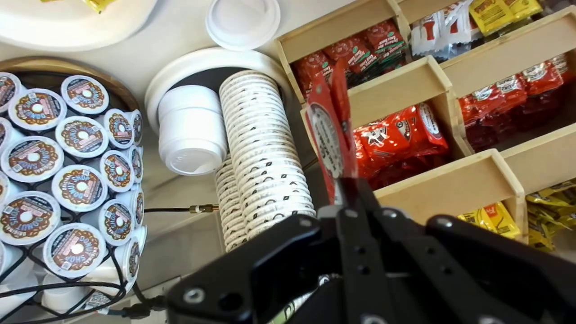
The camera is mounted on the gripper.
distance camera to point [186, 308]:
3 inches
range to point [129, 65]:
17 inches
point [503, 85] camera distance:
16 inches
nearest to cam (point [381, 240]|point [370, 125]):
Point [381, 240]
